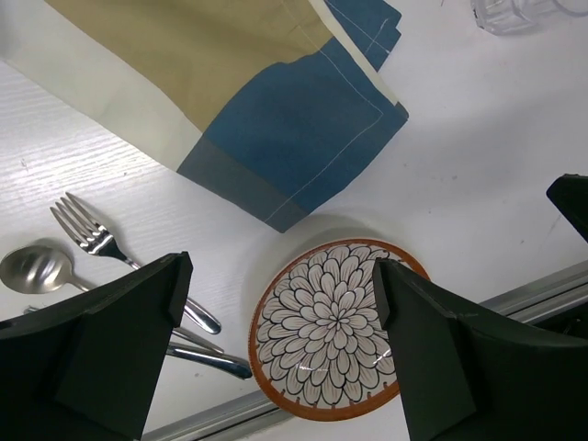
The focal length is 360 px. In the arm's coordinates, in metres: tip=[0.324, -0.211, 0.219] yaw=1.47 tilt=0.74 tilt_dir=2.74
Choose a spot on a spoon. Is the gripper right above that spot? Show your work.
Spoon: pixel (35, 268)
Spot straight below the gripper: (234, 204)
Offset right in the picture ≈ -0.166 m
Offset up in the picture ≈ -0.049 m
Picture right, in the arm's axes = (cos(yaw), sin(yaw)) = (cos(1.47), sin(1.47)) = (0.101, 0.995)
Picture up, in the arm's axes = (-sin(yaw), cos(yaw)) = (-0.995, 0.101)
Move = offset right × picture right + offset up × picture up = -0.166 × (0.101, 0.995) + (-0.049) × (-0.995, 0.101) = (0.032, -0.170) m
Goal = tip + move = (0.324, -0.211) + (0.032, -0.170) = (0.356, -0.381) m
Distance to move = √(0.032² + (-0.170)²) = 0.173 m
Lined up (within 0.02 m)? 0.173 ≥ 0.02, so no
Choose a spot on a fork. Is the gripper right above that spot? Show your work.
Fork: pixel (84, 230)
Spot straight below the gripper: (234, 204)
Offset right in the picture ≈ -0.130 m
Offset up in the picture ≈ -0.021 m
Picture right, in the arm's axes = (cos(yaw), sin(yaw)) = (cos(1.47), sin(1.47)) = (0.101, 0.995)
Picture up, in the arm's axes = (-sin(yaw), cos(yaw)) = (-0.995, 0.101)
Move = offset right × picture right + offset up × picture up = -0.130 × (0.101, 0.995) + (-0.021) × (-0.995, 0.101) = (0.008, -0.131) m
Goal = tip + move = (0.324, -0.211) + (0.008, -0.131) = (0.332, -0.342) m
Distance to move = √(0.008² + (-0.131)²) = 0.131 m
Lined up (within 0.02 m)? 0.131 ≥ 0.02, so no
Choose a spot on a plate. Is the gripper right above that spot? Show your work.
Plate: pixel (322, 360)
Spot straight below the gripper: (234, 204)
Offset right in the picture ≈ 0.093 m
Offset up in the picture ≈ -0.179 m
Picture right, in the arm's axes = (cos(yaw), sin(yaw)) = (cos(1.47), sin(1.47)) = (0.101, 0.995)
Picture up, in the arm's axes = (-sin(yaw), cos(yaw)) = (-0.995, 0.101)
Move = offset right × picture right + offset up × picture up = 0.093 × (0.101, 0.995) + (-0.179) × (-0.995, 0.101) = (0.187, 0.074) m
Goal = tip + move = (0.324, -0.211) + (0.187, 0.074) = (0.511, -0.137) m
Distance to move = √(0.187² + 0.074²) = 0.201 m
Lined up (within 0.02 m)? 0.201 ≥ 0.02, so no
